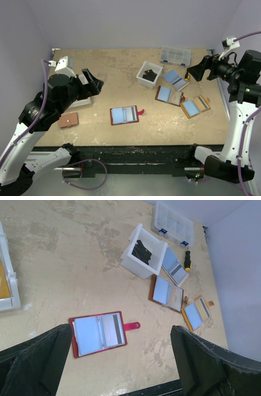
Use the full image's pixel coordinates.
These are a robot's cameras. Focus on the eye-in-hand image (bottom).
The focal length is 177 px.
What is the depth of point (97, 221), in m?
0.59
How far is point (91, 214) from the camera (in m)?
0.58
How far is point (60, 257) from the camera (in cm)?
49.7
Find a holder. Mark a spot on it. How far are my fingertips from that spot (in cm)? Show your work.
Where the fingertips would meet: pixel (121, 328), depth ≈ 14.8 cm
Holder: pixel (98, 332), depth ≈ 49.0 cm
Forward = object depth - fingertip depth = 49.0 - 14.8 = 34.2 cm
Right of the fingertips ≈ -8.1 cm
Down from the fingertips ≈ 6.9 cm
Distance = √(forward² + right² + down²) = √(34.2² + (-8.1)² + 6.9²) = 35.8 cm
